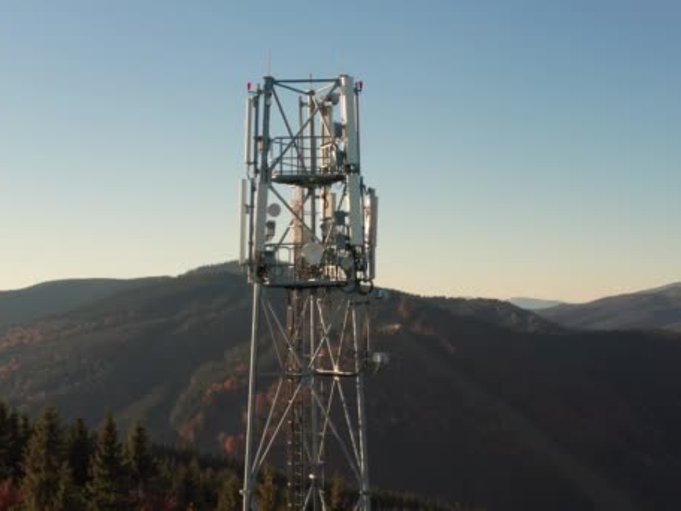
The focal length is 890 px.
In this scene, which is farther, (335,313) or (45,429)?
(45,429)

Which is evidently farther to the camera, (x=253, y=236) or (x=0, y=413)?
(x=0, y=413)

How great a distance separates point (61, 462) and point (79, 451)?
2343 mm

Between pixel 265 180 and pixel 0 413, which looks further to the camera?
pixel 0 413

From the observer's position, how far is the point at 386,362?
33.2 m

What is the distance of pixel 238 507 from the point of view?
2510 inches

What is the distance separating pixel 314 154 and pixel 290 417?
9770 millimetres

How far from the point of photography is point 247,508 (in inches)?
1245

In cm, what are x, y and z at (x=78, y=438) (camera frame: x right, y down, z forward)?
(-1932, 1348, 6600)

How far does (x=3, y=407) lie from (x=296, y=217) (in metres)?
45.8

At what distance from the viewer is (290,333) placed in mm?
33444

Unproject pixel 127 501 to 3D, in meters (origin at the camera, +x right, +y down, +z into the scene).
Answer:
(-13.29, 15.34, 55.92)

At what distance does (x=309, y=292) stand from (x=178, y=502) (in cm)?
5220

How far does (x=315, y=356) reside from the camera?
32659 millimetres

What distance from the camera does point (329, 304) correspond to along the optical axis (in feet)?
109

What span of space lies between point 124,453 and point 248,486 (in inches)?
1424

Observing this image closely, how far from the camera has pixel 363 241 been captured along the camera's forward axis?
32.1 m

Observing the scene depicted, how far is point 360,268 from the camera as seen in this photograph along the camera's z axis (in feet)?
106

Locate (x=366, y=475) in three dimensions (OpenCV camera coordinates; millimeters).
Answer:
(906, 7654, 31091)

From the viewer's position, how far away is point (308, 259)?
31.6 metres

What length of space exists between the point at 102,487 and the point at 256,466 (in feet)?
88.9
